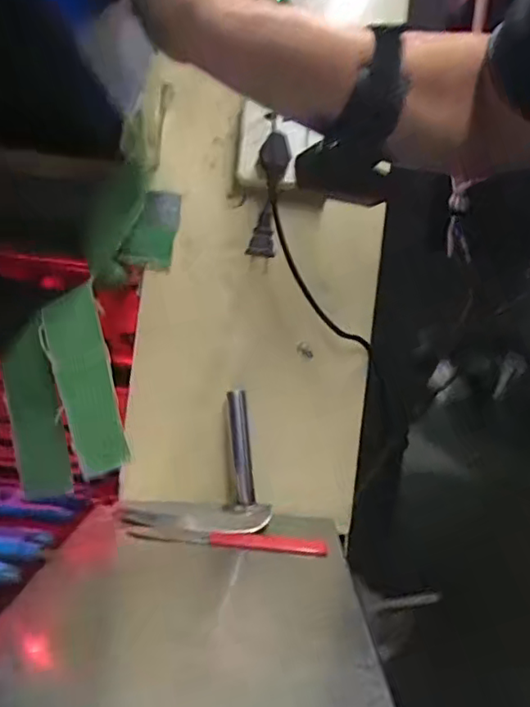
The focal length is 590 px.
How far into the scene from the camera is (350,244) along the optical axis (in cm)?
56.7

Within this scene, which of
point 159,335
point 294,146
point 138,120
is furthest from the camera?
point 159,335

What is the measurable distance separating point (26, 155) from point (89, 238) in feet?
0.320

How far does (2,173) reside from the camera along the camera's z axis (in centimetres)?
56.1

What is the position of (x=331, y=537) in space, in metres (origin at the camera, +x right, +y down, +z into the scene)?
(0.064, 0.177, 0.585)

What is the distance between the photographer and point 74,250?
24.10 inches

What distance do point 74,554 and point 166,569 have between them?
7.9 centimetres

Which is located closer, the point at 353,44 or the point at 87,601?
the point at 353,44

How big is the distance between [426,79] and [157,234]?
287 millimetres

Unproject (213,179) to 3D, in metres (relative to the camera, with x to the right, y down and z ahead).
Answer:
(-0.050, -0.170, 0.568)

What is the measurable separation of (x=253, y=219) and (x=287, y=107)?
6.91 inches

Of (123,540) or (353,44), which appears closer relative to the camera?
(353,44)

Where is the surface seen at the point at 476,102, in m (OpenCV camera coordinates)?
(0.138, -0.163, 0.374)

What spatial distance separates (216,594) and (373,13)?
0.641m

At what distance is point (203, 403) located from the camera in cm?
63.3

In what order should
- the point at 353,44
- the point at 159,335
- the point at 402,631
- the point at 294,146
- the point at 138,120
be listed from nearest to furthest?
1. the point at 353,44
2. the point at 138,120
3. the point at 294,146
4. the point at 159,335
5. the point at 402,631

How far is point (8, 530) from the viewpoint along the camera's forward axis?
0.586 meters

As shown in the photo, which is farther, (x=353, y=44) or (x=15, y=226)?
(x=15, y=226)

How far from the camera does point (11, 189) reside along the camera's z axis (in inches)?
22.42

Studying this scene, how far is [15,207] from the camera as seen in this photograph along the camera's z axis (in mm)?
581

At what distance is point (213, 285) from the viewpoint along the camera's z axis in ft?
1.846

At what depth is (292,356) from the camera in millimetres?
628

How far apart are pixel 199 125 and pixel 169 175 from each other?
0.056 m
